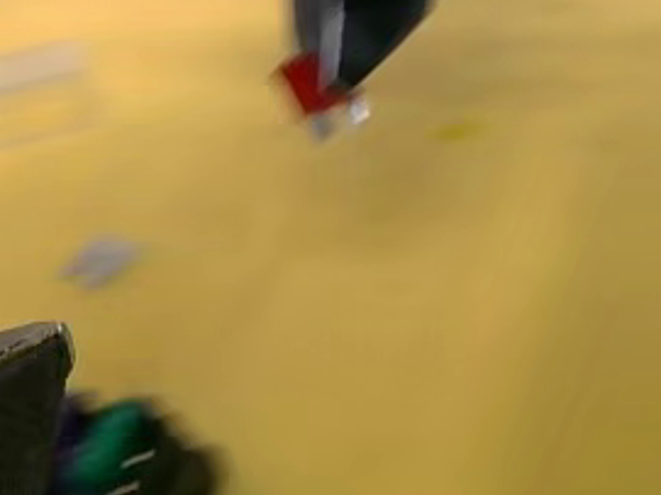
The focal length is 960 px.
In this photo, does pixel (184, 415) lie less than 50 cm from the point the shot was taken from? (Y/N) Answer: Y.
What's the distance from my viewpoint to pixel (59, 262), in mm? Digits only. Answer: 297
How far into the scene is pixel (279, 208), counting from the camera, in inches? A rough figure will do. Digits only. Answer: 12
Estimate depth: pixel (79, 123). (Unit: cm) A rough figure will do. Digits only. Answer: 38
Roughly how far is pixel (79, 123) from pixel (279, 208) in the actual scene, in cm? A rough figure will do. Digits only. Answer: 11
